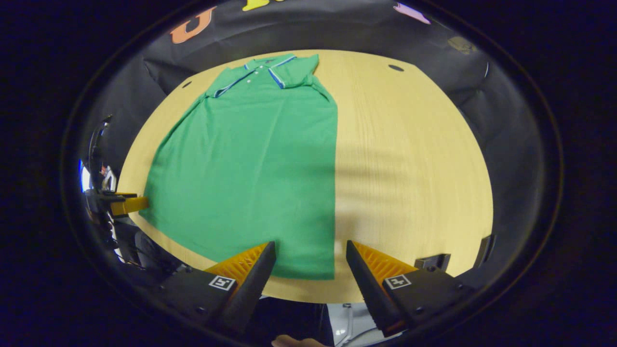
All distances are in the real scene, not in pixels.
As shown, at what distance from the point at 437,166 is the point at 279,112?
276 mm

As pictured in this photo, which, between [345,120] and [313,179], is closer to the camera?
[313,179]

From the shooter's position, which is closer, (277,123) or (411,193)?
(411,193)

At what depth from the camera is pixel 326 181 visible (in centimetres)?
18.5

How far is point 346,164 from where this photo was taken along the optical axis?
0.19 metres

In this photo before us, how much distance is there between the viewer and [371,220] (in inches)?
6.36

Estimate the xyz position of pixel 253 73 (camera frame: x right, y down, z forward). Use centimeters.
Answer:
(-15.9, -33.7, 32.2)

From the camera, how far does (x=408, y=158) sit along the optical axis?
0.615 feet

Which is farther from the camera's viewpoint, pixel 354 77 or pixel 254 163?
pixel 354 77

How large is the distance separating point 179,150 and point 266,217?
9.64 inches

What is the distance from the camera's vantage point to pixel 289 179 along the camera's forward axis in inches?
7.43

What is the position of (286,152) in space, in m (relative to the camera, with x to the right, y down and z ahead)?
(-0.030, -0.038, 0.203)

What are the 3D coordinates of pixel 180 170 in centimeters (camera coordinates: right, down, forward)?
(-23.1, -1.4, 20.7)

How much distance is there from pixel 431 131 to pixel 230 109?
0.39 meters

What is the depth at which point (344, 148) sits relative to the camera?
200mm

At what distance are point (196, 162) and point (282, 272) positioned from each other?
0.23 m

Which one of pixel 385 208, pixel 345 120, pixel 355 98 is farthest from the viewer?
pixel 355 98

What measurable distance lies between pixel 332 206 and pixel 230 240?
138 millimetres

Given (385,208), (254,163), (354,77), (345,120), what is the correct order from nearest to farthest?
(385,208)
(254,163)
(345,120)
(354,77)

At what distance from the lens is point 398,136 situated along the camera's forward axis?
20.3 centimetres

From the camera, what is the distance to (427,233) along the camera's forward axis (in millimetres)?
144

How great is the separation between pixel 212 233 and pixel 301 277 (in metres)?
0.13

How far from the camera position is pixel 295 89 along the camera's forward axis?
25.9 centimetres
